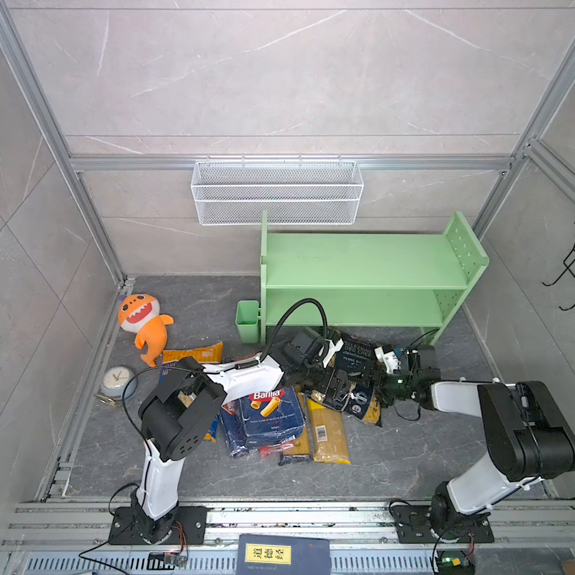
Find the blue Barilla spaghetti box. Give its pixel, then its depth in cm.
(236, 446), 82.6 cm
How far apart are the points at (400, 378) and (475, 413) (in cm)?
25.1
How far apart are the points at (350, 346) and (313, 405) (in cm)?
18.9
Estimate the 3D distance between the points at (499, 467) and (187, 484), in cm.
63.3
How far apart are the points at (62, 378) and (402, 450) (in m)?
0.90
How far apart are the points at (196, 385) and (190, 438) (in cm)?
7.9
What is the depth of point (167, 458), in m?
0.51
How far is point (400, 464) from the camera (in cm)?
83.7
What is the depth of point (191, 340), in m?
1.06
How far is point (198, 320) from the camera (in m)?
1.11
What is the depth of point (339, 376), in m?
0.82
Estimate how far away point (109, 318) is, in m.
1.18
